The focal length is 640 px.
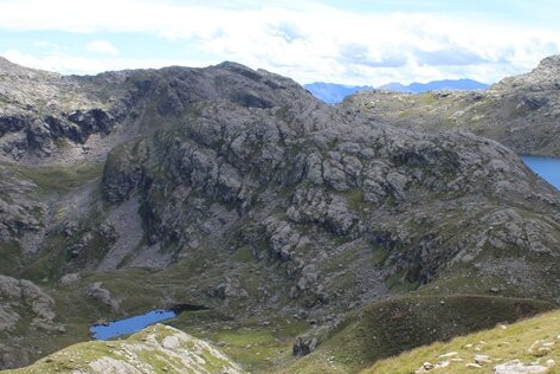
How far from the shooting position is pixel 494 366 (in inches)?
1453

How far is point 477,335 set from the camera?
47345 mm

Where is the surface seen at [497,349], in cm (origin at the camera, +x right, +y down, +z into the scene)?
(1435, 1071, 4120)

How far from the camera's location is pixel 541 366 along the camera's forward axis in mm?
34495

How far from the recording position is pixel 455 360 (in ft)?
131

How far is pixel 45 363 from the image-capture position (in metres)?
80.9

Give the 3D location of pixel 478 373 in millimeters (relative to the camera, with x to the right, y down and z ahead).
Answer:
(11421, 10684, 36009)

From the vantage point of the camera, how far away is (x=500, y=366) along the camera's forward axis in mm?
35360

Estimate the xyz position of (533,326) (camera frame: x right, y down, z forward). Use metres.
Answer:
(19.32, 10.61, 47.50)

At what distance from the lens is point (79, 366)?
7976 centimetres

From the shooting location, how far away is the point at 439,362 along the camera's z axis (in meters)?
40.6

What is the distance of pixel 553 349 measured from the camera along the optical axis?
3792cm
